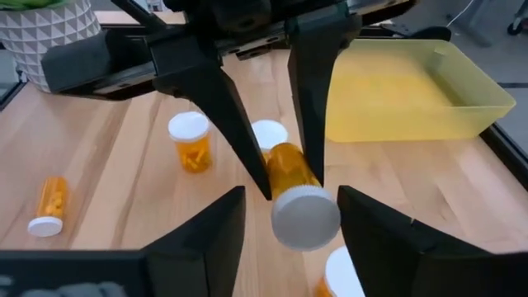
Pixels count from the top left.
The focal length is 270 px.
Prompt: Looking at the pill bottle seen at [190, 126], would the white ribbed cap seen at [343, 285] have to come closer to the camera or go farther from it to end up there? Answer in JSON.
Response: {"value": "farther"}

Prompt: Assuming the pill bottle stays put, should the white ribbed cap seen at [343, 285] be carried down or up in the picture to reach it? Answer in JSON.
Response: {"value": "up"}

Prompt: Going by the photo, to move the white ribbed cap seen at [343, 285] to where the pill bottle is, would you go right or left? Answer in JSON.
Response: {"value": "left"}

Prompt: Would a 0.02m gap between the fingers be too small for the pill bottle? Answer in JSON.
Response: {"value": true}

